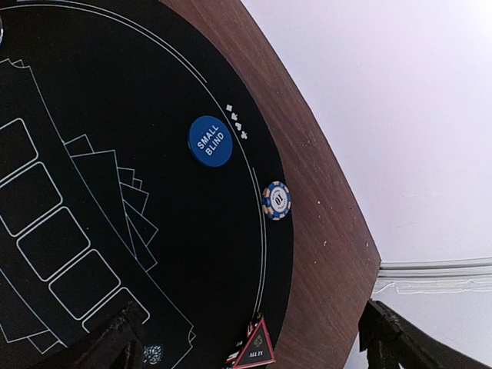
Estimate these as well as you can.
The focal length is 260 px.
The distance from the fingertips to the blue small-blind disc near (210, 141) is 173 mm.
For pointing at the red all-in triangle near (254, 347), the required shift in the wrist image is down.
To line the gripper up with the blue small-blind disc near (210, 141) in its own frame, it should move 38 mm left and 28 mm up.
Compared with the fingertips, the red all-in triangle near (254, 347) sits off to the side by 3 mm right.
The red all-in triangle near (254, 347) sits 224 mm from the camera.
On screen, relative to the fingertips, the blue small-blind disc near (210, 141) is higher.
